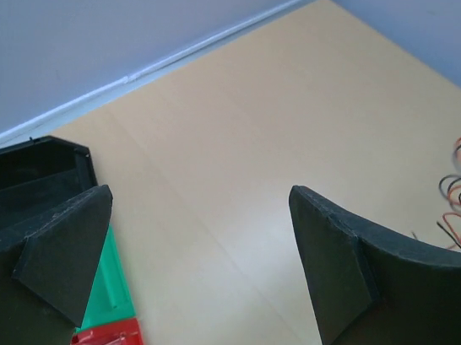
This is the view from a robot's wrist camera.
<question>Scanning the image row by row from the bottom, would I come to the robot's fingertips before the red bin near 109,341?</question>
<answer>No.</answer>
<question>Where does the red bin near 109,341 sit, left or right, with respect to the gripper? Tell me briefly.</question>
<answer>Compared with the jaws, the red bin near 109,341 is off to the left.</answer>
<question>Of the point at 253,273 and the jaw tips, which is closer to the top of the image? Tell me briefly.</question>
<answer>The jaw tips are closer to the top edge than the point at 253,273.</answer>
